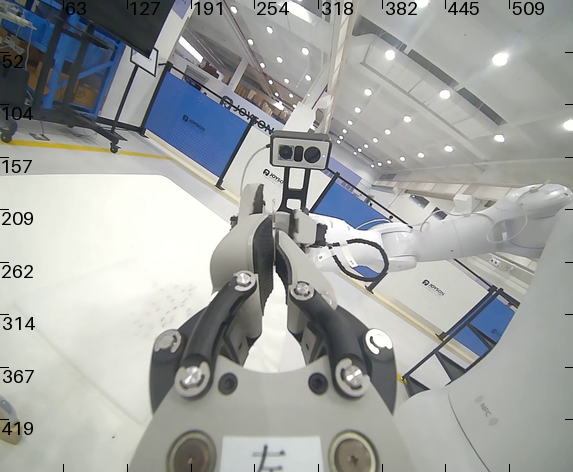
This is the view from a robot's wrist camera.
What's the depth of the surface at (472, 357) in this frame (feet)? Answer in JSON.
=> {"estimate_ft": 10.8}
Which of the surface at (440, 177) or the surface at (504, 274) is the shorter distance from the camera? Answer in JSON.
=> {"estimate": "surface at (504, 274)"}
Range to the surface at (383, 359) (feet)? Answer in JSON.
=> {"estimate_ft": 0.2}
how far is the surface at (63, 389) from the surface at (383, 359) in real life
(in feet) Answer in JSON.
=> {"estimate_ft": 1.0}
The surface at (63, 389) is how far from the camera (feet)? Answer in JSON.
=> {"estimate_ft": 0.6}
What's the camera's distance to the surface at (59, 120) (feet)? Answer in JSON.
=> {"estimate_ft": 5.8}
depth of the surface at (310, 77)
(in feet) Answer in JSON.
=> {"estimate_ft": 18.9}
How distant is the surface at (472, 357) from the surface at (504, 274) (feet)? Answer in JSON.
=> {"estimate_ft": 5.6}
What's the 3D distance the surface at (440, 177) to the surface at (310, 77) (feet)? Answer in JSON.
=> {"estimate_ft": 15.3}
